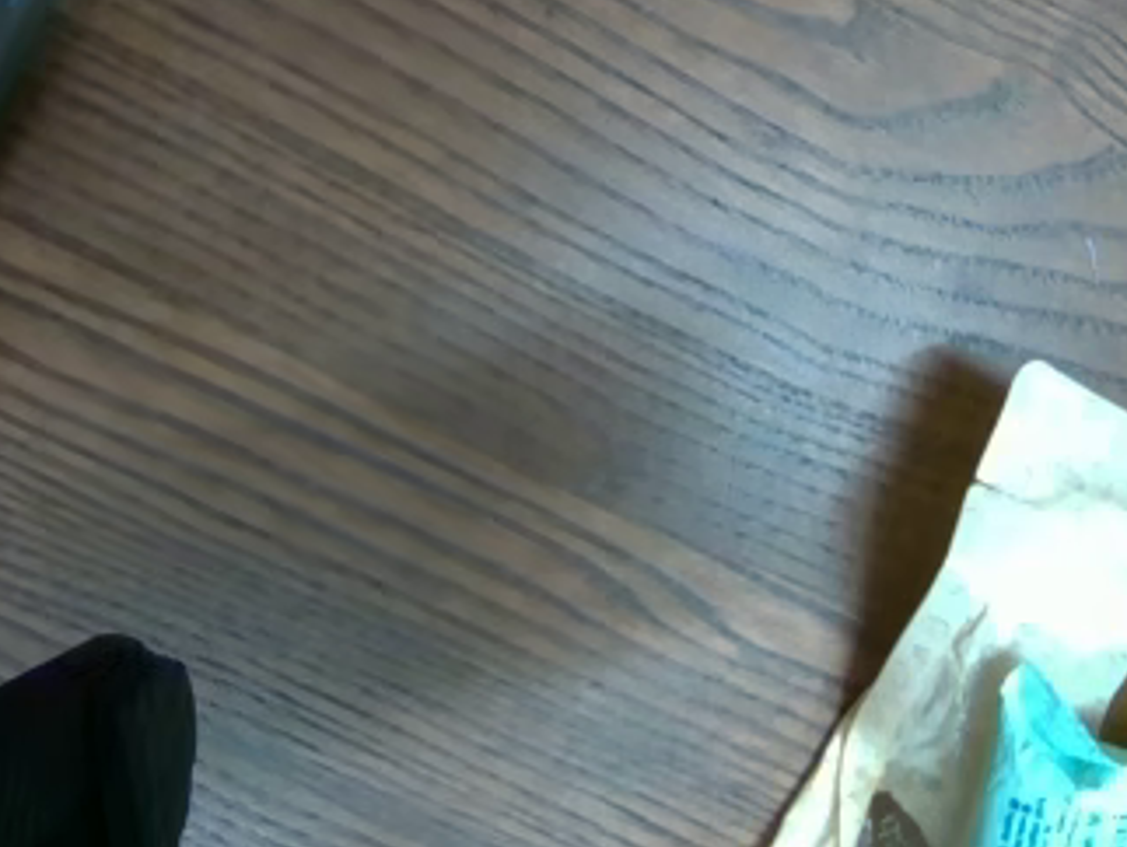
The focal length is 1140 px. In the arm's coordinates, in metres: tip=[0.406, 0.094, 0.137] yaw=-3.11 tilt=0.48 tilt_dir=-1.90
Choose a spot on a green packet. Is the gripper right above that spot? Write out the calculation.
Green packet: at (1125, 841)
Spot straight below the gripper: (586, 459)
Error right in the picture ~ 0.090 m
Error up in the picture ~ -0.060 m
Picture right, in the arm's axes = (cos(yaw), sin(yaw)) = (cos(-3.11), sin(-3.11)) = (-1.000, -0.032)
Picture up, in the arm's axes = (-sin(yaw), cos(yaw)) = (0.032, -1.000)
Move = error right * picture right + error up * picture up = 0.090 * (-1.000, -0.032) + (-0.060) * (0.032, -1.000) = (-0.092, 0.057) m
New position = tip + move = (0.406, 0.094) + (-0.092, 0.057) = (0.314, 0.151) m
Length of the move = sqrt((-0.092)**2 + 0.057**2) = 0.108 m
Lined up (within 0.02 m)? 0.108 >= 0.02, so no
